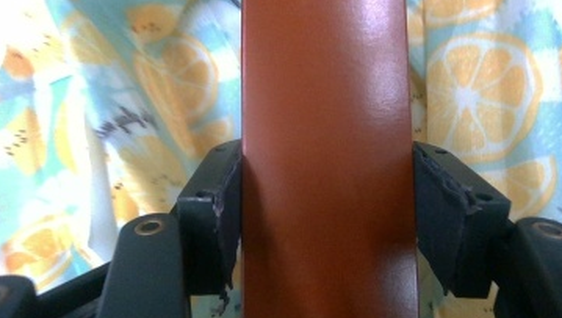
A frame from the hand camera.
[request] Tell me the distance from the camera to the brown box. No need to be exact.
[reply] roughly 4 inches
